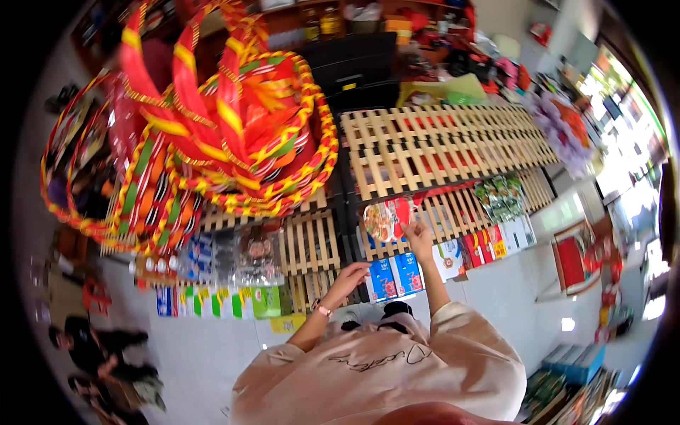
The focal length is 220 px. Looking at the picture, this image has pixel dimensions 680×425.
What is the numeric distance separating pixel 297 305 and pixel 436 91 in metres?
1.579

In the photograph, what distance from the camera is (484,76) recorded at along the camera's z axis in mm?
1348

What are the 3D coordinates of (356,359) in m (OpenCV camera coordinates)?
(0.018, 0.233, 0.290)

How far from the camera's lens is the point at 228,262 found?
778mm

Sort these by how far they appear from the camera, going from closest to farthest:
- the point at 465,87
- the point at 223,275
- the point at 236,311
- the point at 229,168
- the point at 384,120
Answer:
the point at 229,168
the point at 384,120
the point at 223,275
the point at 236,311
the point at 465,87

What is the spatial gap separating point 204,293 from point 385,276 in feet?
3.021

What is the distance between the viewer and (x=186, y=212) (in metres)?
0.398

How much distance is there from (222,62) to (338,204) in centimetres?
42.3

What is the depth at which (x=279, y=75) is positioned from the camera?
18.19 inches

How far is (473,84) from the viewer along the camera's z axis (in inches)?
39.98

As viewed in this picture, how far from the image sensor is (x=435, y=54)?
1429 mm

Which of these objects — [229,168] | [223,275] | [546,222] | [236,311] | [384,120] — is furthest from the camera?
[546,222]

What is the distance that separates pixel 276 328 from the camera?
42.97 inches

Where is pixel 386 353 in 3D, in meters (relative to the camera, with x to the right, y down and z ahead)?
(0.064, 0.221, 0.287)

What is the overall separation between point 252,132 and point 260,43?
0.916 feet

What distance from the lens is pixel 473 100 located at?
1.183 metres

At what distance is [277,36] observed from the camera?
139.0 centimetres

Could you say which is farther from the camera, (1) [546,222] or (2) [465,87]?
(1) [546,222]

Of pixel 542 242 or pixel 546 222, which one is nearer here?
pixel 542 242

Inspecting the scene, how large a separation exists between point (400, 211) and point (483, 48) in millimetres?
2383

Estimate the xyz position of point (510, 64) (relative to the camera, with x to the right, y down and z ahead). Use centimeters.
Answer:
(194.1, -175.3, 151.9)

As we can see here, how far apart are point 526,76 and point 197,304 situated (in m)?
3.518
